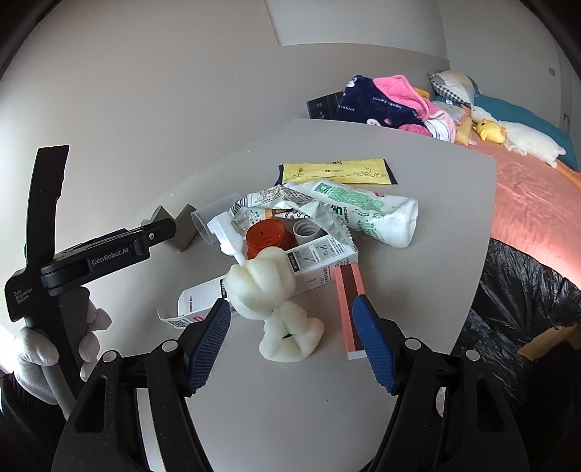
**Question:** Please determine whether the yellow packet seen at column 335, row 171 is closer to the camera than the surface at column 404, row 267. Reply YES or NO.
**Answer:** NO.

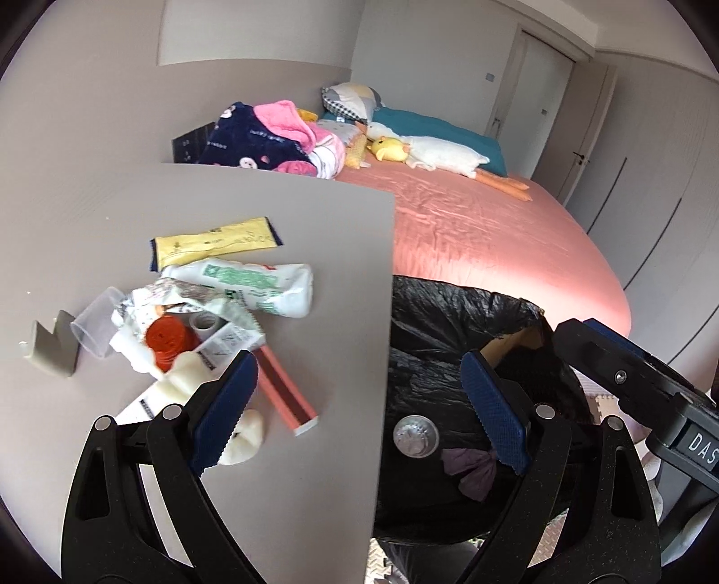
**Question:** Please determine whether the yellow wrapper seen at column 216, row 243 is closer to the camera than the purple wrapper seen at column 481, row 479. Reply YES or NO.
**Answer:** YES.

